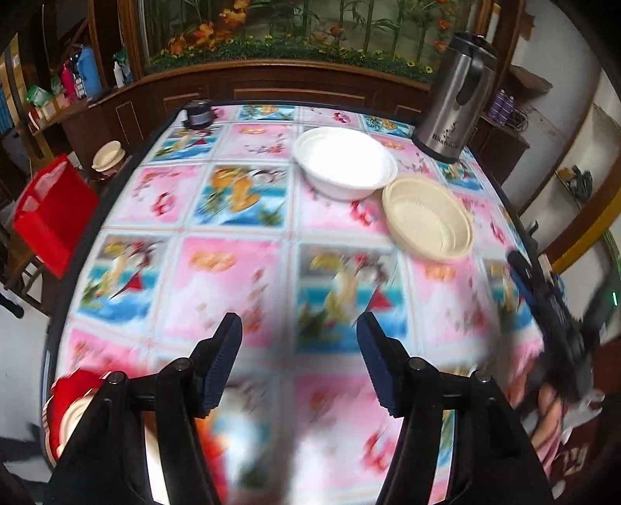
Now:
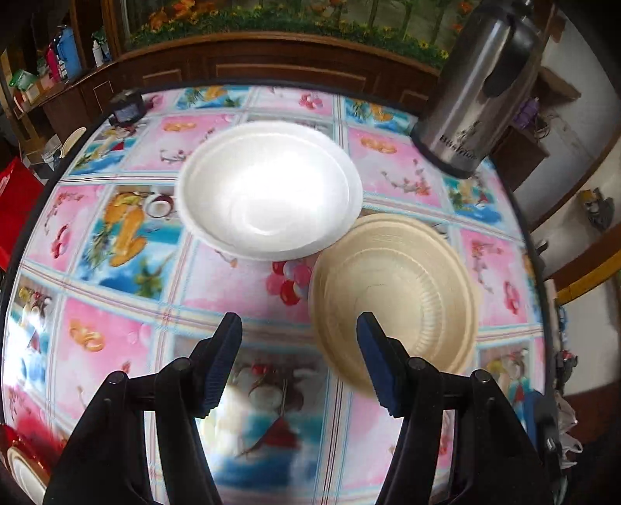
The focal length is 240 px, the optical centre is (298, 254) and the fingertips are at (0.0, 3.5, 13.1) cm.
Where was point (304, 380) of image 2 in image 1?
[384, 265]
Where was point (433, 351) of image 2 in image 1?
[452, 250]
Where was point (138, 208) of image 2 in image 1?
[243, 178]
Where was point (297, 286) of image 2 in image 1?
[368, 215]
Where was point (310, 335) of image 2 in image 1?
[383, 239]
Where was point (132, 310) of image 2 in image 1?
[260, 235]
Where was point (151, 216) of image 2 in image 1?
[258, 183]
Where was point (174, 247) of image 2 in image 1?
[284, 198]
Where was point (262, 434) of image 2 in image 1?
[368, 301]
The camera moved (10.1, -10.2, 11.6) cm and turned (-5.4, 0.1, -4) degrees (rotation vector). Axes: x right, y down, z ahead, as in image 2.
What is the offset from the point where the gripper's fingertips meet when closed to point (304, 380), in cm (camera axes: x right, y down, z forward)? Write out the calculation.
In image 1: (384, 265)
Lens distortion: too large to triangulate
Depth by eye ≈ 16.4 cm
Right of the camera ≈ 0.4 cm
Down from the camera ≈ 9.6 cm
From the fingertips = (right, down, depth) − fingertips = (0.4, 9.6, 16.4) − (0.0, 3.5, 13.1) = (0.4, 6.1, 3.3) cm
Between the fingers? no
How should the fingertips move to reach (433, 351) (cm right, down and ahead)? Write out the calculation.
In image 1: (452, 250)
Lens distortion: too large to triangulate
Depth by eye ≈ 16.8 cm
Right of the camera ≈ 11.4 cm
Down from the camera ≈ 8.2 cm
From the fingertips = (right, down, depth) − fingertips = (11.4, 8.2, 16.8) − (0.0, 3.5, 13.1) = (11.4, 4.7, 3.7) cm
Between the fingers? no
